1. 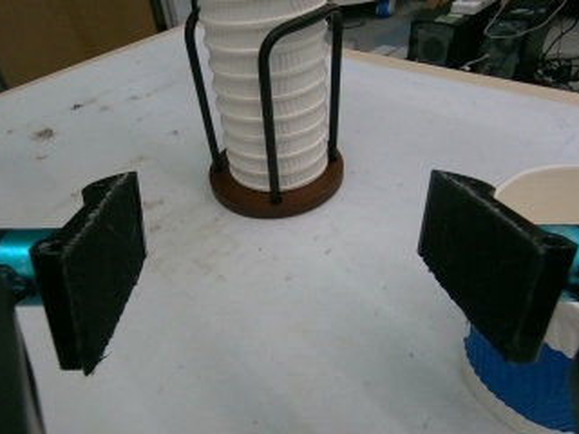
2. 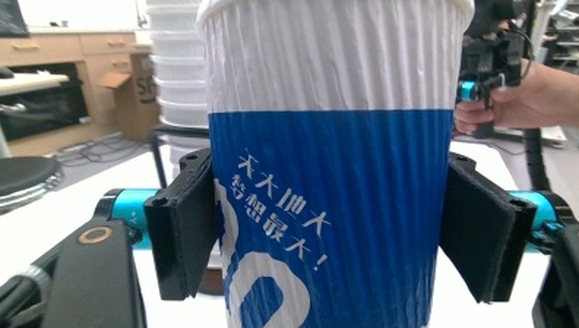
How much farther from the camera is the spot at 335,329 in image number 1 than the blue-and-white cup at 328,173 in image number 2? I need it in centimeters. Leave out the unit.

15

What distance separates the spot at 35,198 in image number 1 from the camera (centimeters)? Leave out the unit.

32

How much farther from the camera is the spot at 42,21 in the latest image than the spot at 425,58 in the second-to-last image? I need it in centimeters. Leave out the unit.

86

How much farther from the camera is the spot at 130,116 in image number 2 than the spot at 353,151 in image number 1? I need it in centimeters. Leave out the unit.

214

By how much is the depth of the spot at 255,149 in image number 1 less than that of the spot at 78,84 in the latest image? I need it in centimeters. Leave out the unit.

217

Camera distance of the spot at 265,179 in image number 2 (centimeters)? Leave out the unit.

7

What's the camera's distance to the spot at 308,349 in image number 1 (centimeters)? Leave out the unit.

21

